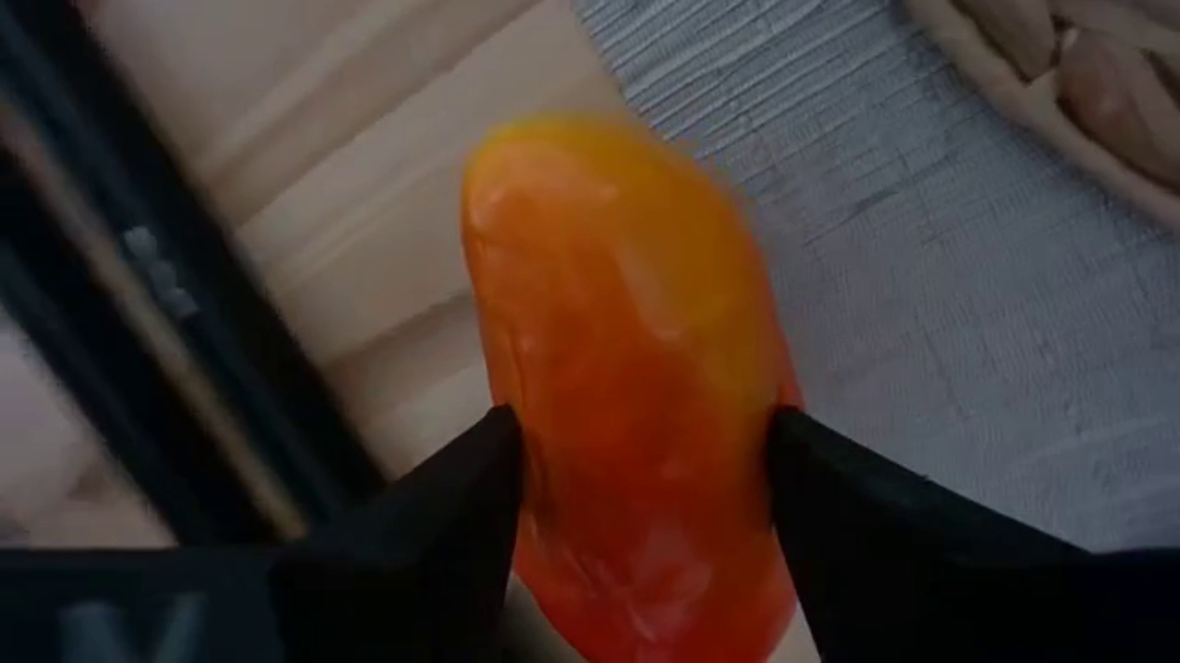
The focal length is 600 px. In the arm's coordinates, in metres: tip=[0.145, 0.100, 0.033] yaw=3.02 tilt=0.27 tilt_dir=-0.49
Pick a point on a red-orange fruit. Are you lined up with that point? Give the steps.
Red-orange fruit: pixel (637, 369)
Going straight down, the gripper lands at: (649, 440)
Error right in the picture ≈ -0.001 m
Error up in the picture ≈ 0.017 m
Picture right, in the arm's axes = (cos(yaw), sin(yaw)) = (cos(3.02), sin(3.02)) = (-0.993, 0.121)
Picture up, in the arm's axes = (-sin(yaw), cos(yaw)) = (-0.121, -0.993)
Move = error right × picture right + error up × picture up = -0.001 × (-0.993, 0.121) + 0.017 × (-0.121, -0.993) = (-0.001, -0.017) m
New position = tip + move = (0.145, 0.100) + (-0.001, -0.017) = (0.144, 0.083) m
Length of the move = √((-0.001)² + (-0.017)²) = 0.017 m
Lined up (within 0.02 m)? 0.017 < 0.02, so yes
